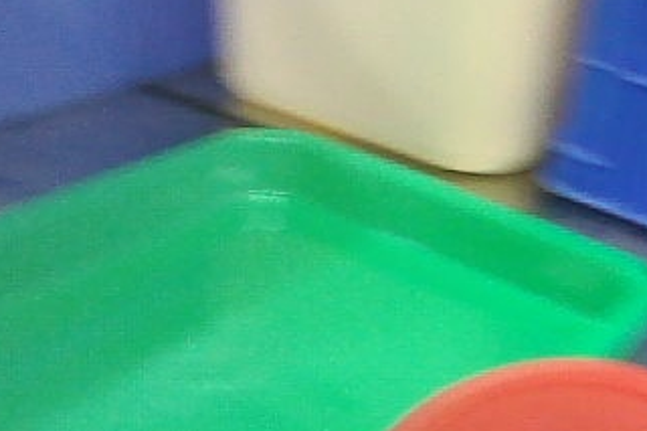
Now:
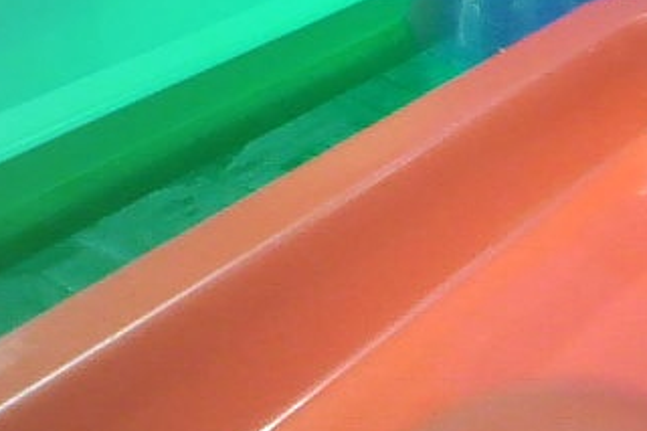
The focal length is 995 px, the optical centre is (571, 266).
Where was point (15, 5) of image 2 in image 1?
[368, 340]
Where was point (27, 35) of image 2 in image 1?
[391, 363]
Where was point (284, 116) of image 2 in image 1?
hidden
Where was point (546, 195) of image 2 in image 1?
out of view
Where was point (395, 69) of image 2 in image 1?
hidden
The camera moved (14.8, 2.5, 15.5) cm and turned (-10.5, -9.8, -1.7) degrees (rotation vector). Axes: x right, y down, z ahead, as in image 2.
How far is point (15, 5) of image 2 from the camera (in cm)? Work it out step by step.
Match in image 1: (368, 340)
Lens distortion: small
Without the rotation = (368, 340) rotated by (10.5, 9.8, 1.7) degrees = (542, 154)
Shift in x = 542 - 15 = 527 px
Pixels from centre = 542 - 571 = -29 px
Depth = (focal length * move right - pixels from centre * move ahead) / shift = (995 * 14.8 - (-29) * 15.5) / 527 = (14726 - (-449.5)) / 527 = 15175.5 / 527 = 28.8 cm
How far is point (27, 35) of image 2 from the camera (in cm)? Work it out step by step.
Match in image 1: (391, 363)
Lens distortion: small
Without the rotation = (391, 363) rotated by (10.5, 9.8, 1.7) degrees = (564, 177)
Shift in x = 564 - 27 = 537 px
Pixels from centre = 564 - 571 = -7 px
Depth = (focal length * move right - pixels from centre * move ahead) / shift = (995 * 14.8 - (-7) * 15.5) / 537 = (14726 - (-108.5)) / 537 = 14834.5 / 537 = 27.6 cm
